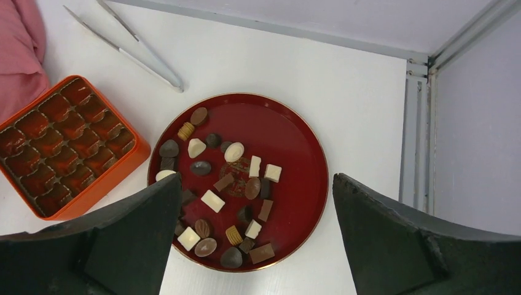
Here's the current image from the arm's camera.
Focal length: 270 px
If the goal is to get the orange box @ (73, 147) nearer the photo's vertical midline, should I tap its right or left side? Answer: left
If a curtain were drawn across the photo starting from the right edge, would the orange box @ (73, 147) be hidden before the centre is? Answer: no
